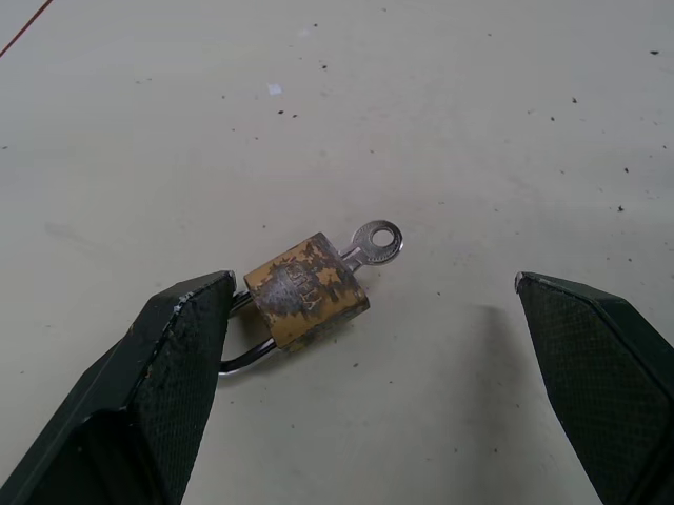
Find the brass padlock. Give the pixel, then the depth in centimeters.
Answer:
(306, 291), 9.6 centimeters

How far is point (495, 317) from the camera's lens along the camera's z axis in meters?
0.109

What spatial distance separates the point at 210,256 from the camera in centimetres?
12.0

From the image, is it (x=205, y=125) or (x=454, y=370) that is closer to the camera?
(x=454, y=370)

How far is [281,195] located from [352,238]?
27mm

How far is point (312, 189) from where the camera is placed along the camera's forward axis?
12.9 cm

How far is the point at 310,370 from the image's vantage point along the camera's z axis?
0.104 metres

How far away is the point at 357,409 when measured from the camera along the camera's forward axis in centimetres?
10.0

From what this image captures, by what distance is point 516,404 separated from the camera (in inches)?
3.90

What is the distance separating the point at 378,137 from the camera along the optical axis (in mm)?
136

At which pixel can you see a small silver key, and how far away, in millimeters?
(378, 240), 117 millimeters

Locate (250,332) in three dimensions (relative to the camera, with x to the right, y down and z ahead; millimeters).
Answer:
(-23, 21, 109)

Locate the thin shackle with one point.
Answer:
[244,361]

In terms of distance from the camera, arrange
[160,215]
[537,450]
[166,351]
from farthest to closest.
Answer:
[160,215]
[537,450]
[166,351]

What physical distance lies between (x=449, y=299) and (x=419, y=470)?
4.3 centimetres

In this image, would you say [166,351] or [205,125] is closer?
[166,351]

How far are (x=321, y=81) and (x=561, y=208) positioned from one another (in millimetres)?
91

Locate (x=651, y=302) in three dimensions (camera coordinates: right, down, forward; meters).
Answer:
(0.083, 0.013, 0.109)

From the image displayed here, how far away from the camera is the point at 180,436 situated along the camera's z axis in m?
0.069

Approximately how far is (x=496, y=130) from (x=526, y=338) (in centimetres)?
6.8
